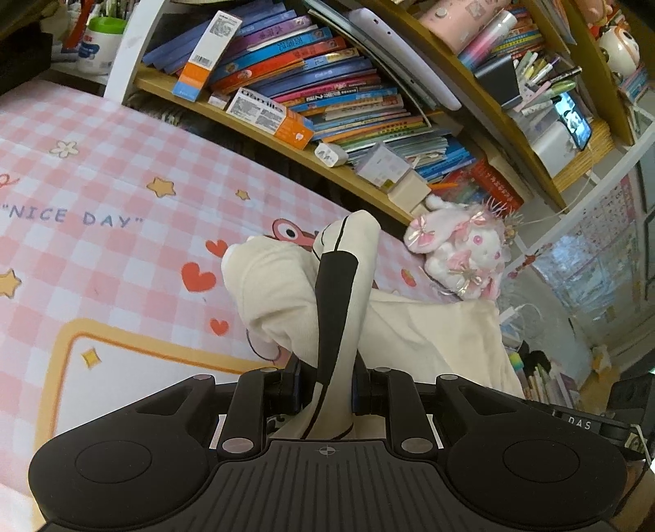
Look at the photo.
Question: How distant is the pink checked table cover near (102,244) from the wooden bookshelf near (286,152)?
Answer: Somewhere around 13.0 in.

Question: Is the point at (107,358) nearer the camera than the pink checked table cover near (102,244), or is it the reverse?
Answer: The point at (107,358) is closest.

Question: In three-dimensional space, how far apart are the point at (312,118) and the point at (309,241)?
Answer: Best guess: 10.0 in.

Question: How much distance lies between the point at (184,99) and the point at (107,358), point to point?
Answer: It's about 15.2 in.

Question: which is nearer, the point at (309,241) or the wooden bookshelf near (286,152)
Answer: The point at (309,241), it seems.

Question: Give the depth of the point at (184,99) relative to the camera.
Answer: I'd estimate 14.2 in.

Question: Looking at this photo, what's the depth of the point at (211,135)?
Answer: 17.2 in, roughly.

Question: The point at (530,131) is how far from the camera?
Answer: About 16.4 in.

